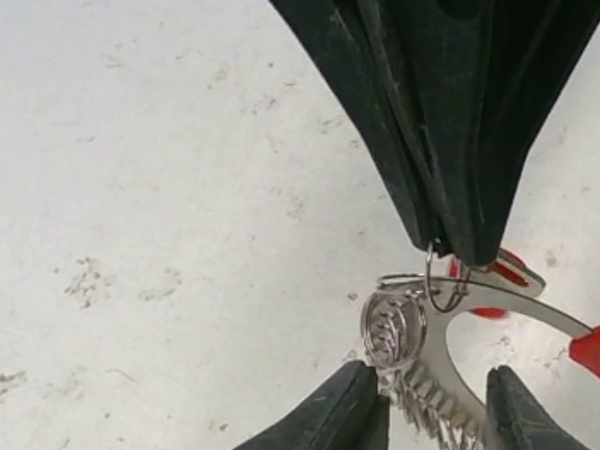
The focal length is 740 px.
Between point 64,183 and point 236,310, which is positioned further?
point 64,183

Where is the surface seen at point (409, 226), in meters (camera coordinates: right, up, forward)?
(0.026, 0.000, 0.171)

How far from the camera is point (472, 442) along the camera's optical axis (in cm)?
17.6

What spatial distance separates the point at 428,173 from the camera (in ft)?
0.502

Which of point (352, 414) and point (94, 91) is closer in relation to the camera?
point (352, 414)

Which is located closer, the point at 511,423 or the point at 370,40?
the point at 511,423

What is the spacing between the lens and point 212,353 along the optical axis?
1.315 ft

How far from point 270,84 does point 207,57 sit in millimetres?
66

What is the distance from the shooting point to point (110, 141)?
1.771 ft

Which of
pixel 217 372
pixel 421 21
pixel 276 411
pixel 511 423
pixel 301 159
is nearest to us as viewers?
pixel 511 423

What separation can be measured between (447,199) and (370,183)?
11.76 inches

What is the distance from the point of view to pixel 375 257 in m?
0.414

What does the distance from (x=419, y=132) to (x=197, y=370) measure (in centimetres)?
27.9

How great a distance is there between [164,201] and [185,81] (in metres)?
0.116

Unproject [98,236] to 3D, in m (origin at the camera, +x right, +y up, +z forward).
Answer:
(-0.118, -0.009, 0.480)

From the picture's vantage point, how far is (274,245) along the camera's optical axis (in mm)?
440

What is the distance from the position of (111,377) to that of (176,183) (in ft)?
0.451

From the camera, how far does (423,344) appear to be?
0.573ft

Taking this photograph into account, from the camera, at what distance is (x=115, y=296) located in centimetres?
44.4

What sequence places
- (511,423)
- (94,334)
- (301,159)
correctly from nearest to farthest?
(511,423)
(94,334)
(301,159)

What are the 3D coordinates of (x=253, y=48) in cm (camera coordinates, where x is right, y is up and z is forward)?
(-3.0, 12.7, 57.2)

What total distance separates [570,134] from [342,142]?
0.143m

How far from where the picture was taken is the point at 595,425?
318mm
